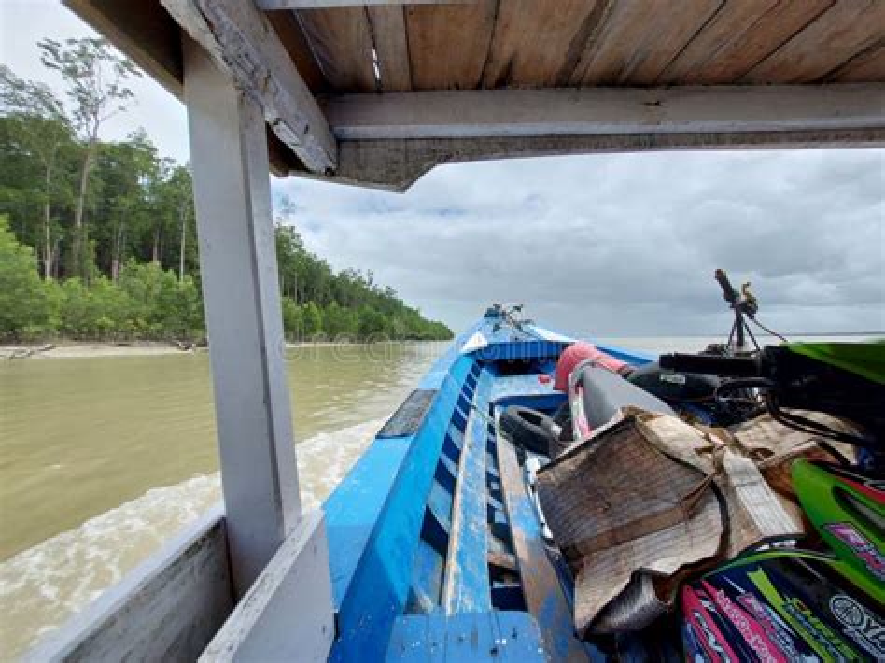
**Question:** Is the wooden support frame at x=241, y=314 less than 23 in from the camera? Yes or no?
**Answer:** no

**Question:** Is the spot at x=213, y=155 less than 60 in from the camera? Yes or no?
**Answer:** yes

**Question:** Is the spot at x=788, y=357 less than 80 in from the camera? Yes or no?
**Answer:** yes

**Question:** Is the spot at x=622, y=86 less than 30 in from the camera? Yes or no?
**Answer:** no

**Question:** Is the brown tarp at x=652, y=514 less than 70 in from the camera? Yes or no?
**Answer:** yes

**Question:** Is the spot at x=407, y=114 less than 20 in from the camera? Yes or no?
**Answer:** no

